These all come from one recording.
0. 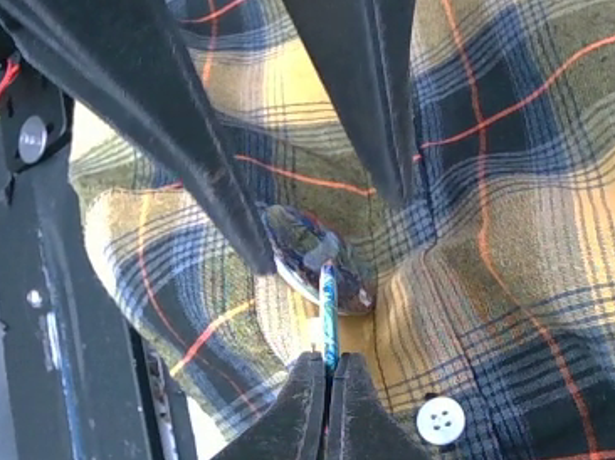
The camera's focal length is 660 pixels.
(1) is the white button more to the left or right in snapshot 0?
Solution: right
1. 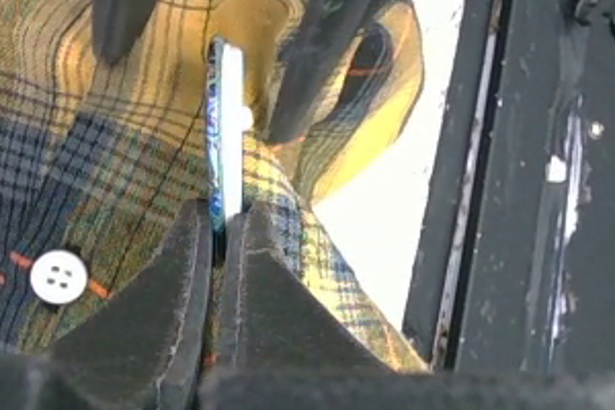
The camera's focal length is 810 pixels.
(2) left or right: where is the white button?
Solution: left
